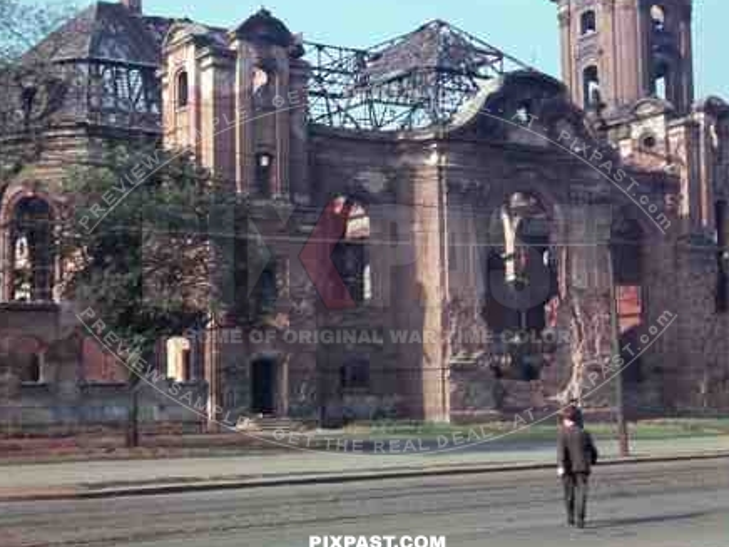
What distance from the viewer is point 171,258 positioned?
3212 centimetres

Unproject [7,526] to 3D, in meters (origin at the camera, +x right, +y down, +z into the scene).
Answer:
(-4.55, 3.22, 15.75)

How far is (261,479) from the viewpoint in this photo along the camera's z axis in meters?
23.9

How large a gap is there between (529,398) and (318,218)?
12.2 m

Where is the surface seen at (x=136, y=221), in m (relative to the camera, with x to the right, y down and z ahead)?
(-5.78, -1.31, 31.35)

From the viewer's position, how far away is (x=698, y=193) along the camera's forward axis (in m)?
57.8

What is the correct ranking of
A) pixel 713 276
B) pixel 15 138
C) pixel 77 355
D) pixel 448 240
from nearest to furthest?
pixel 15 138, pixel 77 355, pixel 448 240, pixel 713 276

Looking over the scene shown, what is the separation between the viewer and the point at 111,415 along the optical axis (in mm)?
38645

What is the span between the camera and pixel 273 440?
35.7m

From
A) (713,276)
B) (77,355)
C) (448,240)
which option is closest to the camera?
(77,355)

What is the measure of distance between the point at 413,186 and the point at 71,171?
1915cm

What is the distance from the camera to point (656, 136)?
5894cm

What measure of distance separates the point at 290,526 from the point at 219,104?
97.9 ft

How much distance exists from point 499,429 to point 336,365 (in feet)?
24.8

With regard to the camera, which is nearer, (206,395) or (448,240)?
(206,395)

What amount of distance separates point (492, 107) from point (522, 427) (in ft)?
43.4

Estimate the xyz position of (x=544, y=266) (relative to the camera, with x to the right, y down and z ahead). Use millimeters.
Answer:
(8163, -303, 56265)

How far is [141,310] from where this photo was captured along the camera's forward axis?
3128 cm

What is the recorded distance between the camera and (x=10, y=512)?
58.8 ft

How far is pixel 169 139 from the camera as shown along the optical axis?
44.9m

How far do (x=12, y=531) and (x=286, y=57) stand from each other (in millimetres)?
31556

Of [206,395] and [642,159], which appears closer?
[206,395]

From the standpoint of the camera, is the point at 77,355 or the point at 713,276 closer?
the point at 77,355
